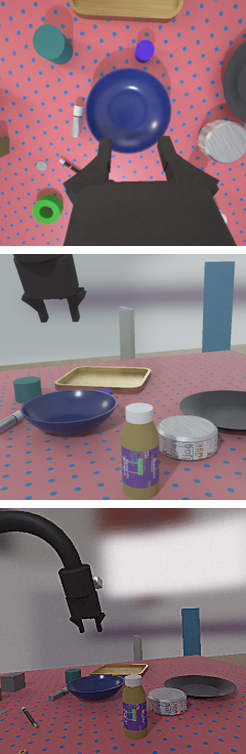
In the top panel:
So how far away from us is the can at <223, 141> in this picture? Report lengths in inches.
The camera is 10.9 in from the can at <223, 141>.

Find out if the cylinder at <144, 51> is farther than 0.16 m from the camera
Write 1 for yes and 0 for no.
1

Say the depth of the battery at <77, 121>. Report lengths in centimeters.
It's about 28.7 cm away.

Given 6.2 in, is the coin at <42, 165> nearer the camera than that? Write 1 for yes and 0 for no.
0

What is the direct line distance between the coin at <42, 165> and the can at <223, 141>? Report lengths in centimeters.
roughly 38.5 cm

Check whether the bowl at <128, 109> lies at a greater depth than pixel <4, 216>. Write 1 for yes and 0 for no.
0

